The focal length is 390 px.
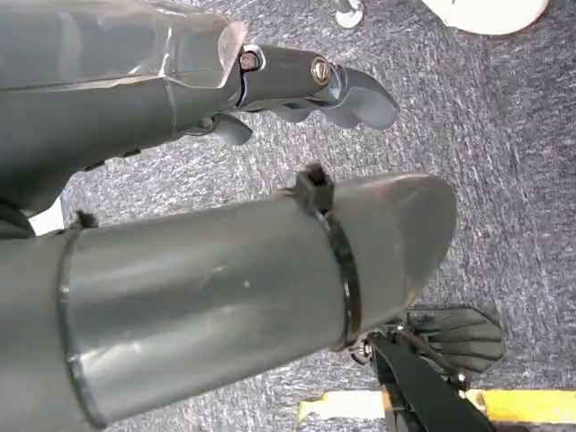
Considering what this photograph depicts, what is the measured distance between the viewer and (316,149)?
0.675 meters

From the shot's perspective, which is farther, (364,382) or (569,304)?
(364,382)

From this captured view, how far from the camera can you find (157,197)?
884mm

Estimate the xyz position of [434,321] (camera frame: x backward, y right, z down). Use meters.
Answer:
(-0.565, 0.218, 0.157)

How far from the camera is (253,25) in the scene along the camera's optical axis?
72.6cm

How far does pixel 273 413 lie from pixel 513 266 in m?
0.510

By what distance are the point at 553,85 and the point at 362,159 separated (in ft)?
0.915

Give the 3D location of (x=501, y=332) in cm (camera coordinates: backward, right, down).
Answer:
(-52.8, 30.0, 16.4)

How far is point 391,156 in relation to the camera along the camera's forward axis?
60.8 cm

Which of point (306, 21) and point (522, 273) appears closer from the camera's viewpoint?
point (522, 273)

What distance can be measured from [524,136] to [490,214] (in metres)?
0.114

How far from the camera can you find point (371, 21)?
617 millimetres

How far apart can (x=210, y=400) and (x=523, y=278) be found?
25.91 inches

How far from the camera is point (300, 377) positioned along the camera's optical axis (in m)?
0.708

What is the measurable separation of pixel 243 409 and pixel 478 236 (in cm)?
56.4

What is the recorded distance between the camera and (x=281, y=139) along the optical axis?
0.711m

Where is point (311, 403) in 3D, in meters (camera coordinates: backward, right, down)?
(-0.695, 0.044, 0.341)

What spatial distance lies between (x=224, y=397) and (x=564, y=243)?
680 millimetres

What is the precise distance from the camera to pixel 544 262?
50.2 centimetres

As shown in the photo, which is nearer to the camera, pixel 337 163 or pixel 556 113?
pixel 556 113

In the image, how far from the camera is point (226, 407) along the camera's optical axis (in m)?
0.801
